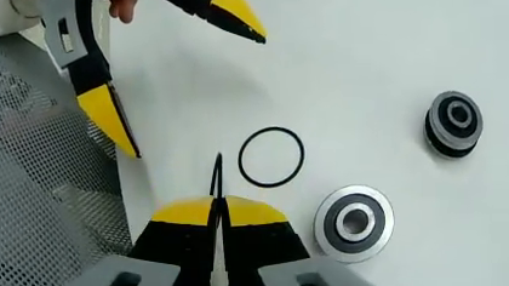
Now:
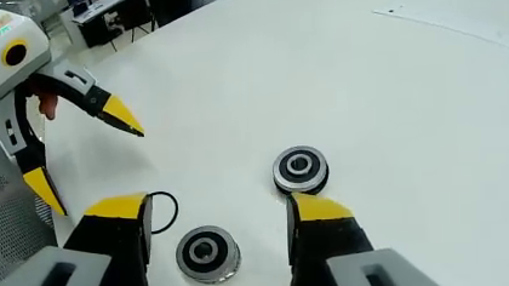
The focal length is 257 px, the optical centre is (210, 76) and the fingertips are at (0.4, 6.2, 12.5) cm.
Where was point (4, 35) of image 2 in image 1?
out of view
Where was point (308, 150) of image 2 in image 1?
[465, 100]
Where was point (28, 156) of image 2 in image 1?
[88, 69]
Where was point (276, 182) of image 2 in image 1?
[433, 133]
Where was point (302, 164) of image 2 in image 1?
[462, 115]
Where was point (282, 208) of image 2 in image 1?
[434, 169]
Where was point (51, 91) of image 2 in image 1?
out of view
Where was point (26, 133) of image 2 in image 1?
[88, 39]
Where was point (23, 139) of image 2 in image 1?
[83, 46]
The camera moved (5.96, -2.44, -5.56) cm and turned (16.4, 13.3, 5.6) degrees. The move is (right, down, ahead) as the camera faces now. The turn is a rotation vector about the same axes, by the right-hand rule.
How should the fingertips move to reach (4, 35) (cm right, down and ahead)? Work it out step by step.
In image 1: out of view, so can't triangulate
Depth ~ 15.8 cm
Right of the camera ~ -16.8 cm
Down from the camera ~ -3.4 cm
Offset = (right, down, depth) - fingertips = (-16.8, -3.4, 15.8) - (0.4, 6.2, 12.5) = (-17.2, -9.6, 3.3) cm
Between the fingers? no
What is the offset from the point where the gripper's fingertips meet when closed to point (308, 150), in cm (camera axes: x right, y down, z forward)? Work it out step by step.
In image 1: (465, 100)
Lens distortion: too large to triangulate
Depth ~ 18.4 cm
Right of the camera ~ 7.6 cm
Down from the camera ~ 5.7 cm
Offset = (right, down, depth) - fingertips = (7.6, 5.7, 18.4) - (0.4, 6.2, 12.5) = (7.2, -0.5, 5.9) cm
Between the fingers? no
